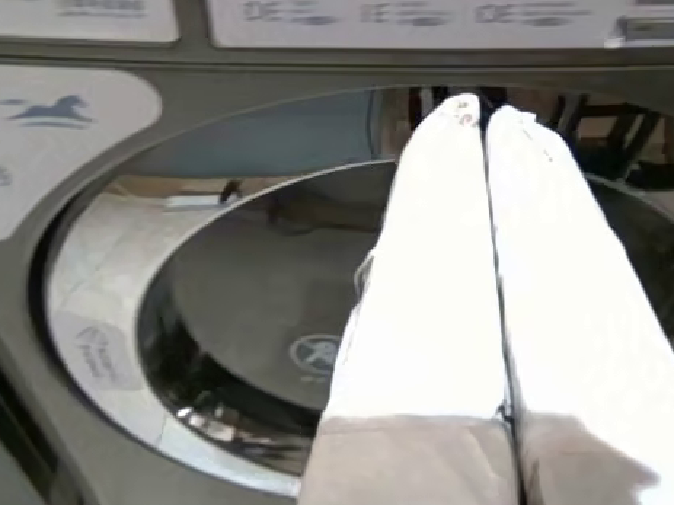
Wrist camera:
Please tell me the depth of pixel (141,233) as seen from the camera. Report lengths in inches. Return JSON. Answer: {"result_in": 22.5}
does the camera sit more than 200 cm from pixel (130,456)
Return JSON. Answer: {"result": false}
